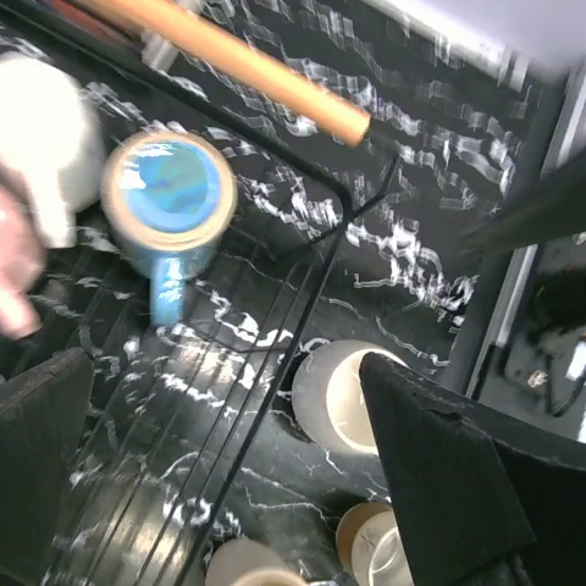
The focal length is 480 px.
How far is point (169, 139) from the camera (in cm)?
31.0
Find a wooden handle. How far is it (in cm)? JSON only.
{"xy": [203, 39], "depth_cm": 26.4}
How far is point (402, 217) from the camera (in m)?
0.493
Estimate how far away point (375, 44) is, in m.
0.518
